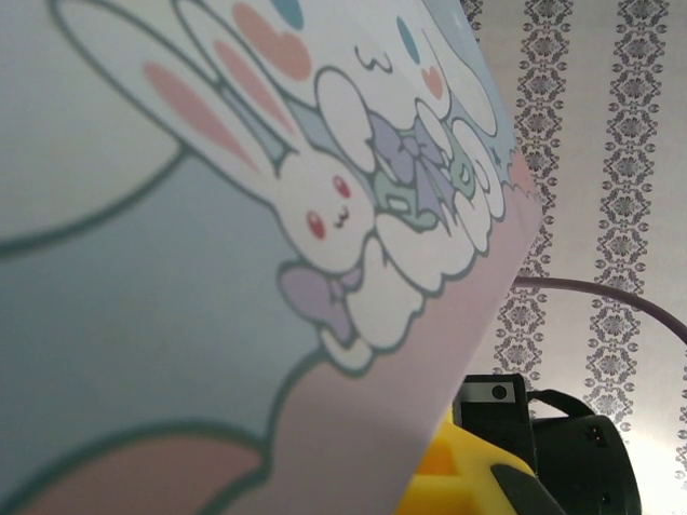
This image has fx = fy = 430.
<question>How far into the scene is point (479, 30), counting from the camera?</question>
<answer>around 675mm</answer>
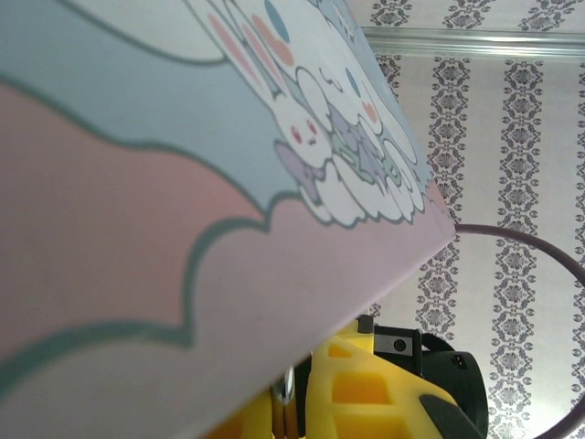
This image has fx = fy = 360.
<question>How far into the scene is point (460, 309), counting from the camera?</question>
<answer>around 657mm</answer>
